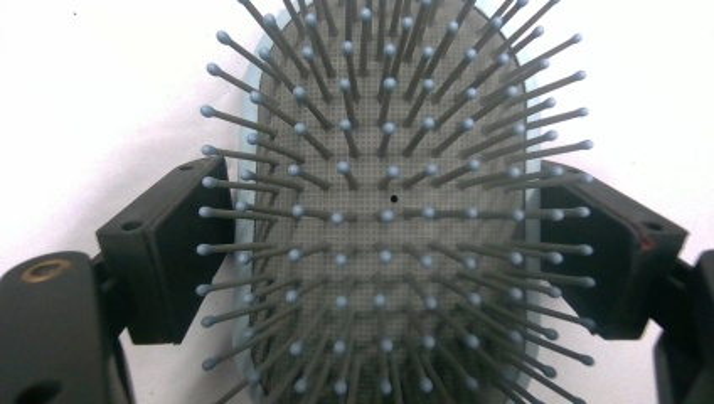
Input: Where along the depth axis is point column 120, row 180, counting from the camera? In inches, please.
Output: I'd say 3.9in.
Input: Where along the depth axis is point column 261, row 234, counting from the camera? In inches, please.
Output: I'd say 3.4in.
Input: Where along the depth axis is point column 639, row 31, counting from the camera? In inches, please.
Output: I'd say 4.2in.
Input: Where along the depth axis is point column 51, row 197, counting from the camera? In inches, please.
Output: I'd say 3.8in.
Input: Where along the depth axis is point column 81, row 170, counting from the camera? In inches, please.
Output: I'd say 3.9in.
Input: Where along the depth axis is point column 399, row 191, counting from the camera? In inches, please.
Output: I'd say 3.5in.
